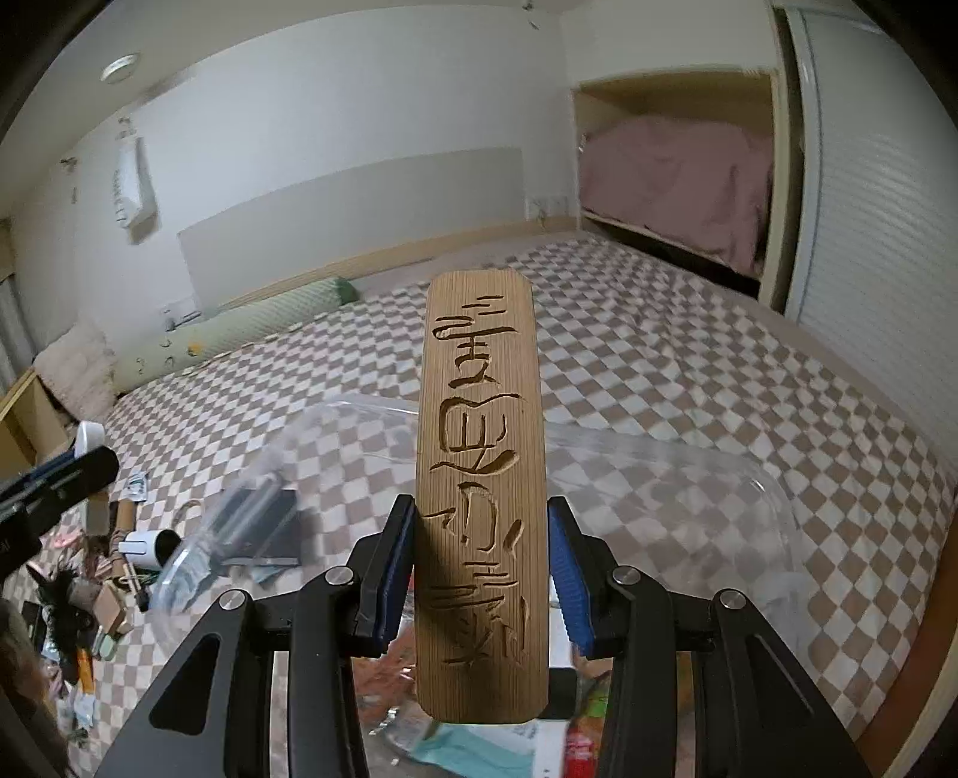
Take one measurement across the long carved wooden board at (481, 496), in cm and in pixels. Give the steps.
True size: about 4.1 cm
Opposite edges: (416, 496), (546, 496)
Apparent size = 546 - 416 = 130 px
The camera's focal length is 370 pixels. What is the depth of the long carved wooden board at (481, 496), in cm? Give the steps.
Depth = focal length * true size / apparent size = 370 * 4.1 / 130 = 11.7 cm
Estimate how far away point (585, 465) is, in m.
0.472
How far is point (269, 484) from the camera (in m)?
0.272
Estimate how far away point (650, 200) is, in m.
0.899
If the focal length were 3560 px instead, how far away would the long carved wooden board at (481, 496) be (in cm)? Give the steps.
Depth = focal length * true size / apparent size = 3560 * 4.1 / 130 = 112.3 cm
